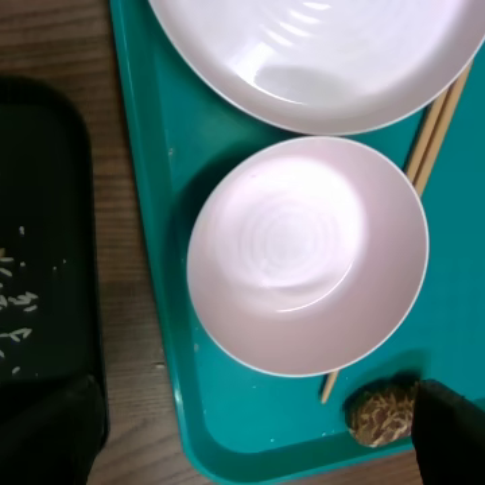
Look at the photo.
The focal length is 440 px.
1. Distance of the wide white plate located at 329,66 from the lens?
226 mm
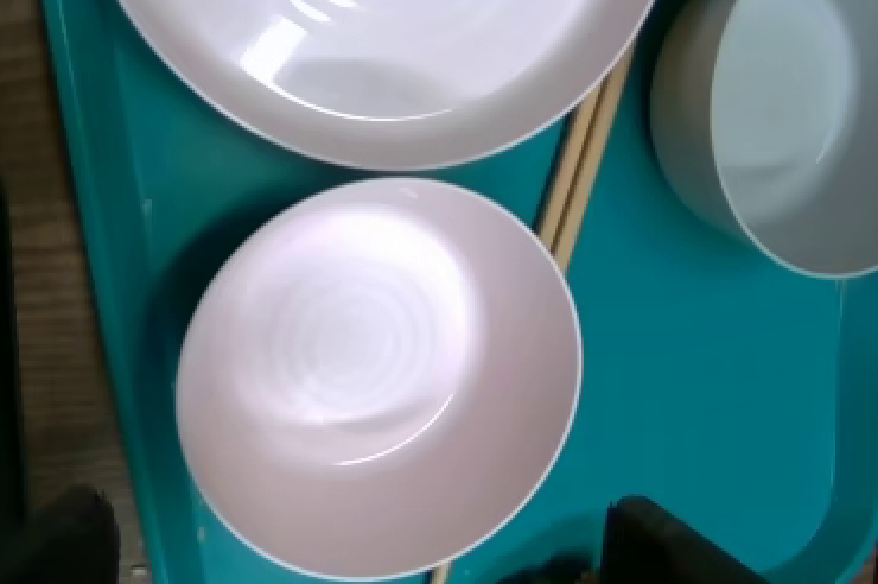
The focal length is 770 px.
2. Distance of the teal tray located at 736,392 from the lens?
314 mm
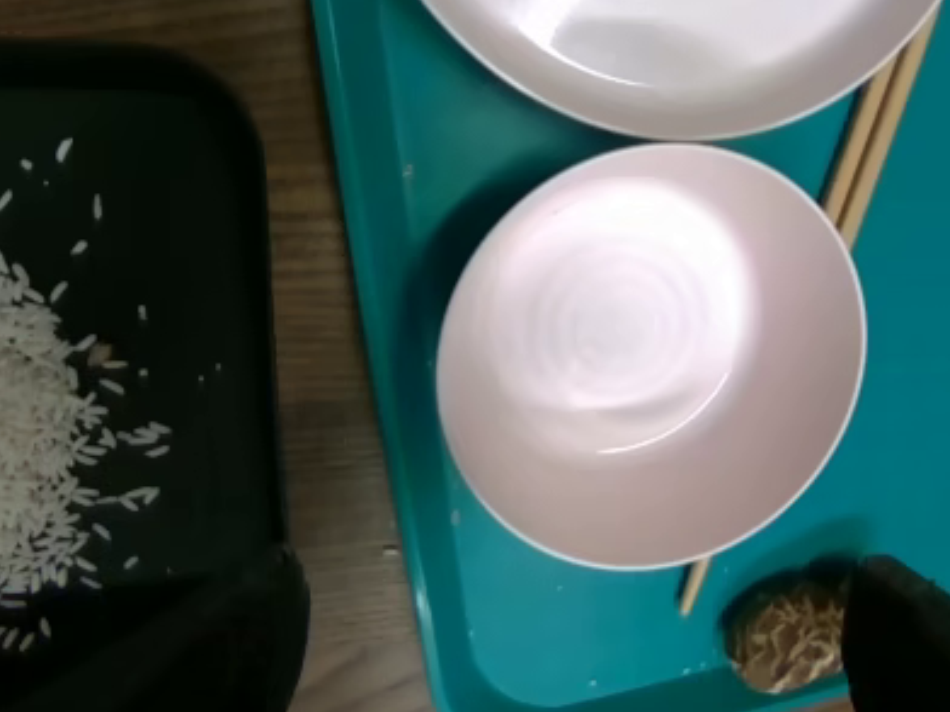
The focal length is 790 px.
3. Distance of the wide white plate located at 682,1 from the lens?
230 mm
